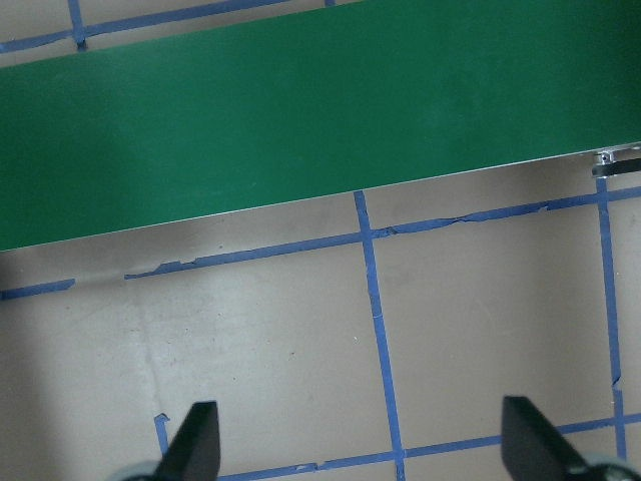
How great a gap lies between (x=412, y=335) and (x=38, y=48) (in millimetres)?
469

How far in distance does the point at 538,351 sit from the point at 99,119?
47.8 cm

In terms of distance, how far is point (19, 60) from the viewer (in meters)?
0.451

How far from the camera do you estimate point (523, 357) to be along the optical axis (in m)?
0.486

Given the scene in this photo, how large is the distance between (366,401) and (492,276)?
18.7 cm

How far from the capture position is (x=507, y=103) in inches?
15.15

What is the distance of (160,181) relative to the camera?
39.5 cm

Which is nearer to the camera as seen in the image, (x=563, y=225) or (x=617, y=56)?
(x=617, y=56)

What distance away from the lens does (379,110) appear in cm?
38.6

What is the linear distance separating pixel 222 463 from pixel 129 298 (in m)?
0.206

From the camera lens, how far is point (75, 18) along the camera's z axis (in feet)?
1.463

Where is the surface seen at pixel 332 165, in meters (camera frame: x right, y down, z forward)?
(0.006, -0.062, 0.391)

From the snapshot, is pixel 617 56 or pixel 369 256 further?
pixel 369 256

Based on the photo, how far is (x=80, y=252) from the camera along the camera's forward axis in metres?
0.475

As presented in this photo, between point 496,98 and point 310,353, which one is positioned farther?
point 310,353

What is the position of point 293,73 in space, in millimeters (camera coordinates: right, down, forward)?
(-25, -138, 385)

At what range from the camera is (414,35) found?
1.248 feet

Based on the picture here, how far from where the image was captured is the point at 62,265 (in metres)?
0.477

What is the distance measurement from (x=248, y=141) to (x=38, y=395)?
1.197ft

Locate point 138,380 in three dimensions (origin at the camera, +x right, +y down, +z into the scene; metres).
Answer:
(-0.198, 0.150, 0.493)

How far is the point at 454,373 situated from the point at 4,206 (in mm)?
457
